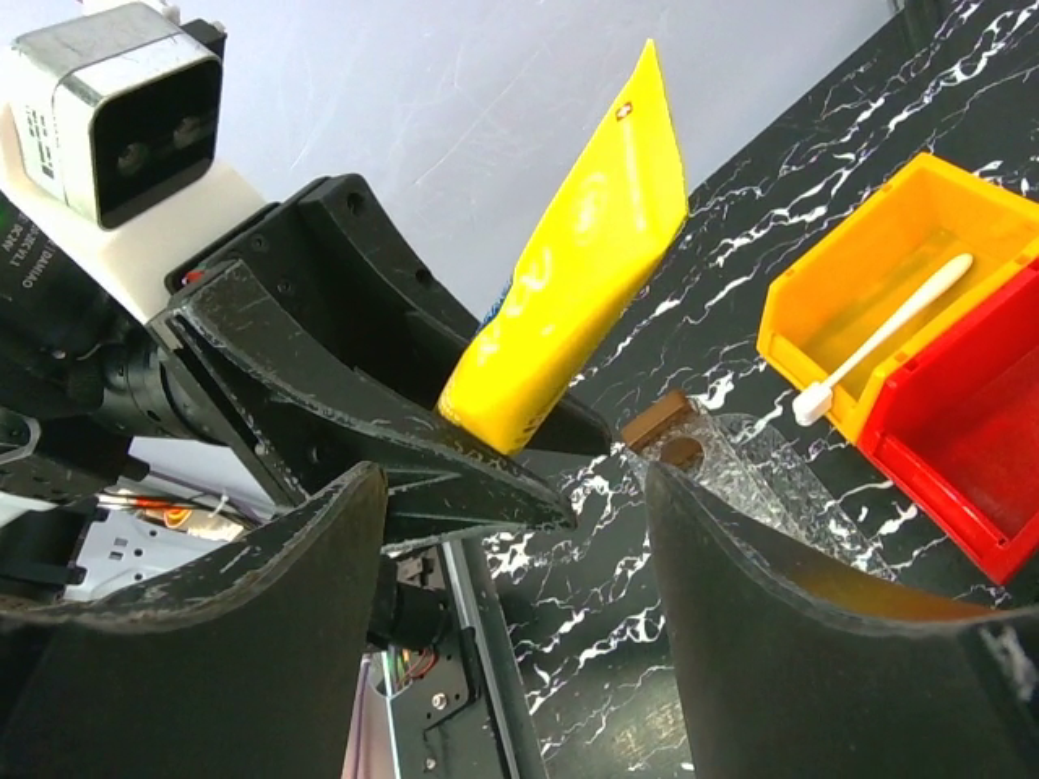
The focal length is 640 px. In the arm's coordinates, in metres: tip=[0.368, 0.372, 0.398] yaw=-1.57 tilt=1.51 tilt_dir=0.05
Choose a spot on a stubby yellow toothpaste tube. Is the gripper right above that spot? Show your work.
Stubby yellow toothpaste tube: at (607, 228)
Where the gripper would land: (893, 708)
Error right in the image ≈ 0.048 m (as if seen from straight overhead; perspective puts the point's pixel left of the landing spot)
Error up in the image ≈ 0.021 m
Image right, in the arm's axes = (cos(yaw), sin(yaw)) = (cos(-1.57), sin(-1.57)) = (0.001, -1.000)
Image up, in the arm's axes = (-sin(yaw), cos(yaw)) = (1.000, 0.001)
Move = error right × image right + error up × image up = 0.048 × (0.001, -1.000) + 0.021 × (1.000, 0.001) = (0.021, -0.048) m
Target = tip + move = (0.368, 0.372) + (0.021, -0.048) = (0.389, 0.324) m
Length of the move = √(0.021² + (-0.048)²) = 0.052 m
Lined up (within 0.02 m)? 0.052 ≥ 0.02, so no
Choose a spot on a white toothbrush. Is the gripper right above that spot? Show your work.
White toothbrush: at (814, 401)
Where the gripper would land: (893, 708)
Error right in the image ≈ 0.021 m (as if seen from straight overhead; perspective puts the point's pixel left of the landing spot)
Error up in the image ≈ 0.190 m
Image right, in the arm's axes = (cos(yaw), sin(yaw)) = (cos(-1.57), sin(-1.57)) = (0.001, -1.000)
Image up, in the arm's axes = (-sin(yaw), cos(yaw)) = (1.000, 0.001)
Move = error right × image right + error up × image up = 0.021 × (0.001, -1.000) + 0.190 × (1.000, 0.001) = (0.190, -0.021) m
Target = tip + move = (0.368, 0.372) + (0.190, -0.021) = (0.558, 0.351) m
Length of the move = √(0.190² + (-0.021)²) = 0.191 m
Lined up (within 0.02 m)? 0.191 ≥ 0.02, so no
